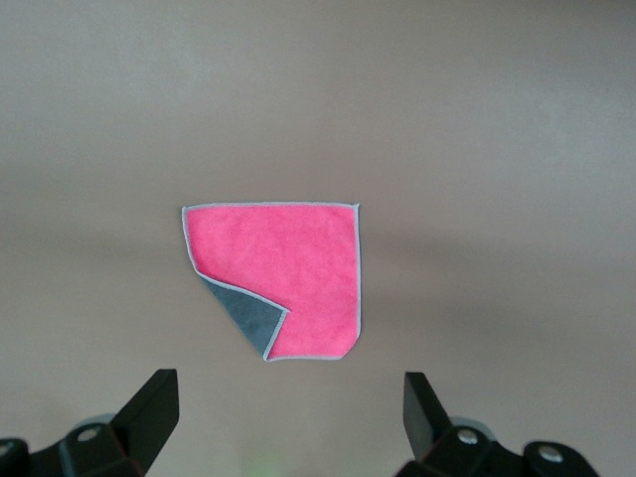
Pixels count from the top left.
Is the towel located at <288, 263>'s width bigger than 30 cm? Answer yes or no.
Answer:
No.
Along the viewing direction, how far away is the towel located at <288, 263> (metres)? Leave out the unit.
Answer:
0.543
